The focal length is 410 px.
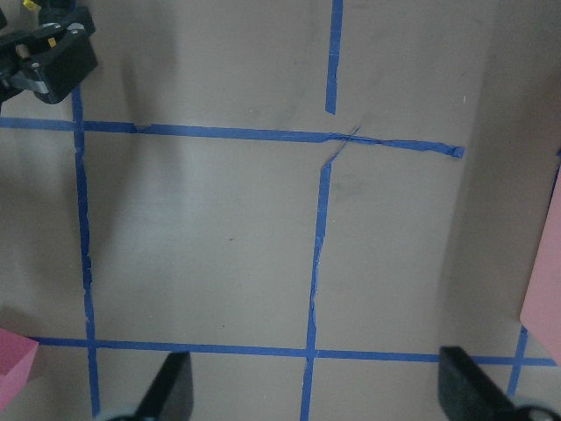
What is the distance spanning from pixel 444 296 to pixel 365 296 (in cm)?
8.6

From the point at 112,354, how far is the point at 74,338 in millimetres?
45

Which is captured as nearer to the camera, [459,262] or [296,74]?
[296,74]

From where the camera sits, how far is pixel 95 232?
0.418 metres

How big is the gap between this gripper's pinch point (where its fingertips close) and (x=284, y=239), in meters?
0.263

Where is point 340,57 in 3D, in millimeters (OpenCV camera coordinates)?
(55, -144, 380)

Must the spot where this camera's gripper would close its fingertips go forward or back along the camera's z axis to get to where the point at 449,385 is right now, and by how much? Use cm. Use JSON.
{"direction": "back", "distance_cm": 2.4}

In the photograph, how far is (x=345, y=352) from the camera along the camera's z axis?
45.3 cm

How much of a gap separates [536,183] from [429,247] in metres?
0.124

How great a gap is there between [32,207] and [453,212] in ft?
1.405

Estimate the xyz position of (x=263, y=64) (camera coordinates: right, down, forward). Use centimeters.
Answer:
(-1.7, -13.8, 38.1)

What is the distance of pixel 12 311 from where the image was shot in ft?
1.439

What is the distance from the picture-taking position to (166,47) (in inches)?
14.83

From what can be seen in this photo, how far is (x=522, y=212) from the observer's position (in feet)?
1.366

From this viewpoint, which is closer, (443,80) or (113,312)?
(443,80)

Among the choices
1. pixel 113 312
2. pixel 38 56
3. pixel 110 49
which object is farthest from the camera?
pixel 113 312

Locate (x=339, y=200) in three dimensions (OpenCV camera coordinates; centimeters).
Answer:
(5.9, -1.2, 41.2)

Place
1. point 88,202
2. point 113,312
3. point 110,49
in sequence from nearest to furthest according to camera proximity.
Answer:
point 110,49 → point 88,202 → point 113,312

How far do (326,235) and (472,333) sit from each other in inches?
7.88

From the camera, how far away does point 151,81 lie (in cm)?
38.4

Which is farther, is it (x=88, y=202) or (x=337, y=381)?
(x=337, y=381)

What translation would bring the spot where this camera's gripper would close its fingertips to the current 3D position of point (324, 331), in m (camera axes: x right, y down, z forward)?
(0.035, 0.073, 0.286)

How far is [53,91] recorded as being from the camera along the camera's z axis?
28.0cm

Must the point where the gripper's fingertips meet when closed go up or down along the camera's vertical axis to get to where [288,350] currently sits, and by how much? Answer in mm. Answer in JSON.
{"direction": "down", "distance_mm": 96}

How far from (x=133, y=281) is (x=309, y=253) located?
0.620 feet

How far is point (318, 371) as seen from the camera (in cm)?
45.8

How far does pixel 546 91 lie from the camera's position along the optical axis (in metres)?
0.388
